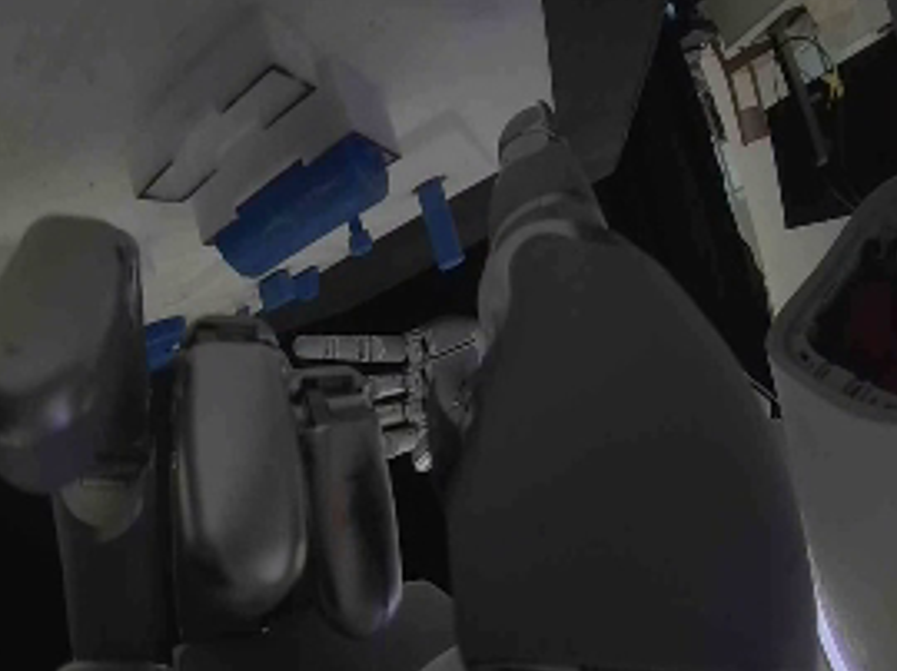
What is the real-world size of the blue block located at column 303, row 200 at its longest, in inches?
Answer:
2.4
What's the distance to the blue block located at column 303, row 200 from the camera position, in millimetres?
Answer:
131
